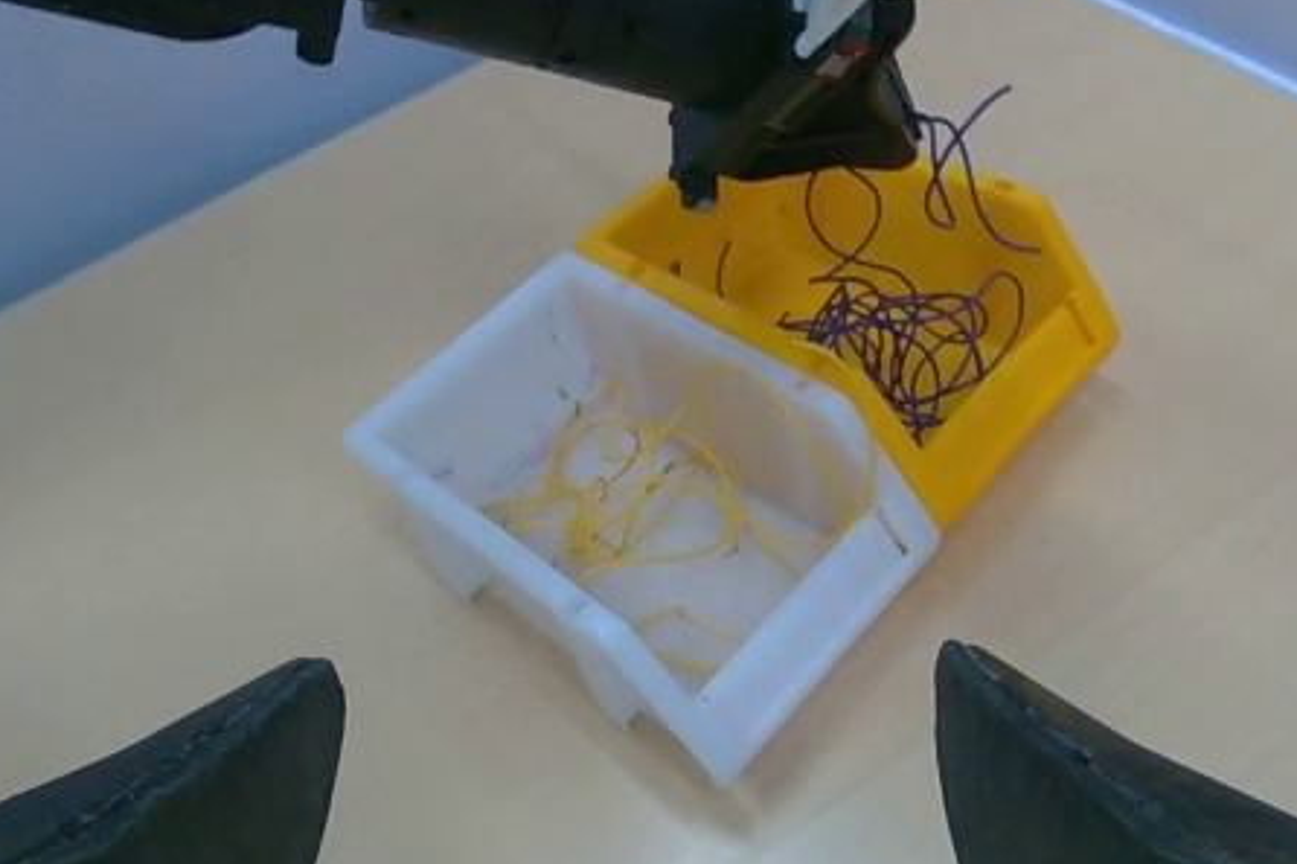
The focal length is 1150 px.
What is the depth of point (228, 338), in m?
0.58
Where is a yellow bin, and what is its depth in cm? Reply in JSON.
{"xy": [743, 266], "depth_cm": 52.2}
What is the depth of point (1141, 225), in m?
0.52
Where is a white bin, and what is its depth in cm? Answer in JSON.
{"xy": [466, 434], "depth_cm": 45.1}
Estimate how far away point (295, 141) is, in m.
0.72
